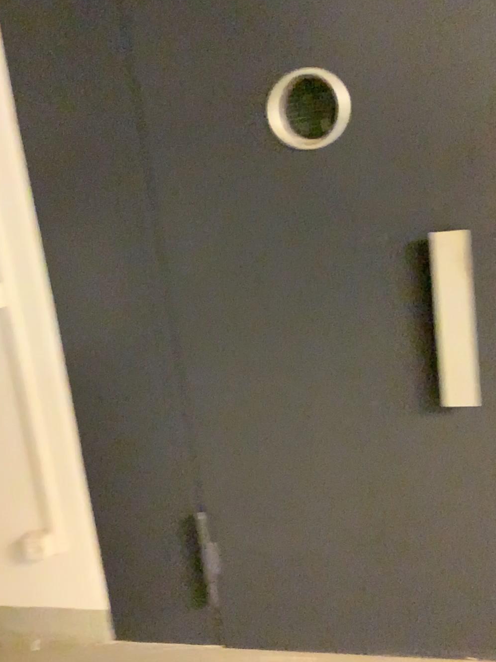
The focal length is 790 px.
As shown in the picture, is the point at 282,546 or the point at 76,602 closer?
the point at 282,546

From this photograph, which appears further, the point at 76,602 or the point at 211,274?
the point at 76,602

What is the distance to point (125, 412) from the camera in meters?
2.32

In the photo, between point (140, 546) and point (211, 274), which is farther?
point (140, 546)

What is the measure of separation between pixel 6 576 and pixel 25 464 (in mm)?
425

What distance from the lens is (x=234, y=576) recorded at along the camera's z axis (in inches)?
93.6

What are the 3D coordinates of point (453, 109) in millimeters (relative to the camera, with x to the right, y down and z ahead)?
(488, -523, 1846)

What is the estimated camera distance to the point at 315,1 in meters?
1.86

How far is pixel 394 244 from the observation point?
1.97 metres

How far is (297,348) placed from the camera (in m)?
2.12

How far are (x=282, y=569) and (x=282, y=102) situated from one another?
1.31 meters

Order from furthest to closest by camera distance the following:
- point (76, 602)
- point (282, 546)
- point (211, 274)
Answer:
point (76, 602) → point (282, 546) → point (211, 274)

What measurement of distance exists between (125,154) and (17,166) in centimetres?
32

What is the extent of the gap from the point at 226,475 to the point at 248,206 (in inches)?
30.5

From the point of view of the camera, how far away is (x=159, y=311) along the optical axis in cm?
220

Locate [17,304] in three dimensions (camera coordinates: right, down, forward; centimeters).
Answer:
(-66, -8, 230)

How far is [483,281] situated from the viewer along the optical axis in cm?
192

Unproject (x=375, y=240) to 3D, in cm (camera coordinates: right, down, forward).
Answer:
(32, -23, 198)

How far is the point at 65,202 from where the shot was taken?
2.19 metres

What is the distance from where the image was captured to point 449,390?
78.2 inches

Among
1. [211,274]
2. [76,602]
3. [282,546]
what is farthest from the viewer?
[76,602]

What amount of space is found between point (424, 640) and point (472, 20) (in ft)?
5.43

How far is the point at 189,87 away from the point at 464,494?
4.22 feet
